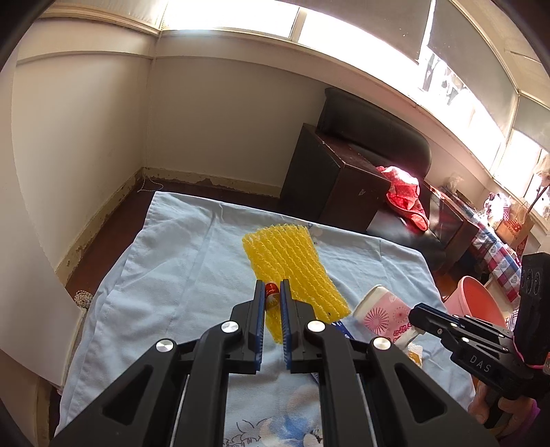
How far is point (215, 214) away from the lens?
30.8 centimetres

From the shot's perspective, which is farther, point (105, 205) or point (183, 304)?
point (105, 205)

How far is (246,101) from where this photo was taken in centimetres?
99.3

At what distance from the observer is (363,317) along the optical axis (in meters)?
0.212

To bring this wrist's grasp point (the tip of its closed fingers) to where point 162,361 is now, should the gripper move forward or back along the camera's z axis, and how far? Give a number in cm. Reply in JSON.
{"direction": "back", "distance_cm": 7.5}

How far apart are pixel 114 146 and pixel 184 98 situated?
0.464 meters

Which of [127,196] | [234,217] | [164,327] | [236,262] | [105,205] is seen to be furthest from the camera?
[127,196]

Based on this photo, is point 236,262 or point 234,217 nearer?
point 236,262

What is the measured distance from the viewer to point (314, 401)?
14.9 cm

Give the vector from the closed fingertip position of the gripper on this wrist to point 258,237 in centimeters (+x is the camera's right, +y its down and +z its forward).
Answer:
(-1.0, -3.2, 1.9)

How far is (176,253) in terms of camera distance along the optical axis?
9.54 inches

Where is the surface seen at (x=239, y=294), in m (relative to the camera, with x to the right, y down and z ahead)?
(-0.037, 0.068, 0.227)

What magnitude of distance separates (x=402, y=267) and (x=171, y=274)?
383 mm

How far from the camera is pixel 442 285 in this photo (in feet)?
3.828

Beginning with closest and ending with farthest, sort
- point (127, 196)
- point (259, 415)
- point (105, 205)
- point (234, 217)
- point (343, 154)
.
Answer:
point (259, 415)
point (234, 217)
point (343, 154)
point (105, 205)
point (127, 196)

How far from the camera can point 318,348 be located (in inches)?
2.79

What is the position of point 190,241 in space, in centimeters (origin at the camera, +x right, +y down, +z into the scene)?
(-10.8, 1.0, 26.4)

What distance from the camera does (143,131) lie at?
1.014m

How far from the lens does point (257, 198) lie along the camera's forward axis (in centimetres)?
137.7

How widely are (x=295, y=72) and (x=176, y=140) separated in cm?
79.2

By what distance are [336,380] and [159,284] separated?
208mm

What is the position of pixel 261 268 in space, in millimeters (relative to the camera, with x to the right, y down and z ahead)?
(-8, 23, 136)

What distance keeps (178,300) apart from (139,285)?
4.8cm

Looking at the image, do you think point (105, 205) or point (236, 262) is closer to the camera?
point (236, 262)

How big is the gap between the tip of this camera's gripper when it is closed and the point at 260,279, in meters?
0.011

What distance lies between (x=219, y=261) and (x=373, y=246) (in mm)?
269

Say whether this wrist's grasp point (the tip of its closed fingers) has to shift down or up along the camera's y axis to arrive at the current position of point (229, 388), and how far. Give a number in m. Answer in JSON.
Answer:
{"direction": "down", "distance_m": 0.098}
